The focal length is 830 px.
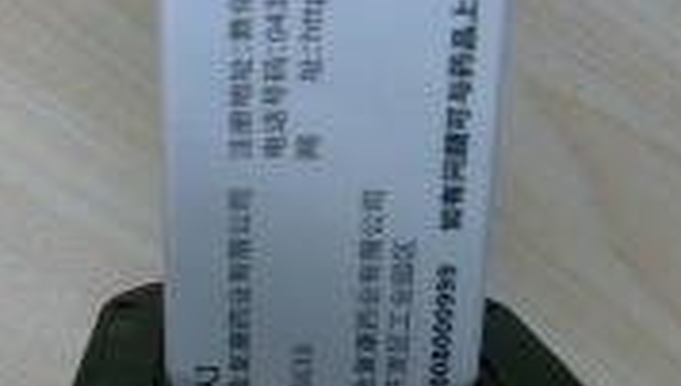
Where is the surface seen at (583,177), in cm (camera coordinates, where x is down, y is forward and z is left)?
(-0.2, 17.3, -4.7)

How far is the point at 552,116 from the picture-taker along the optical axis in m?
0.17

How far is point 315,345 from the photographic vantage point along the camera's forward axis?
7.7 centimetres

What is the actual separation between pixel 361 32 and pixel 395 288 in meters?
0.02

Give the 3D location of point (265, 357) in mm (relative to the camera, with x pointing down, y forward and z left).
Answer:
(15, 77, 7)

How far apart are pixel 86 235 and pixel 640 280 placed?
0.370 feet

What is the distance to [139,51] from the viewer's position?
158mm

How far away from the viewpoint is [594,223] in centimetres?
17.5

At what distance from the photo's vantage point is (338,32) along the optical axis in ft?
0.23

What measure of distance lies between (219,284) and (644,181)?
0.12m

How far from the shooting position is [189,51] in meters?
0.07

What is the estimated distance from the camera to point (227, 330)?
7.6cm

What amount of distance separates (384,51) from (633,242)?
0.398 feet

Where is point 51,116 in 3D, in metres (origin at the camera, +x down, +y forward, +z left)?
(-0.015, 0.158, 0.056)

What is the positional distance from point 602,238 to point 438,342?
0.350 ft

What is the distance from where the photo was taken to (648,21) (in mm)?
170

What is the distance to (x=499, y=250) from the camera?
0.569 feet

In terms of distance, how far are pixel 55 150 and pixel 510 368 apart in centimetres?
10.8
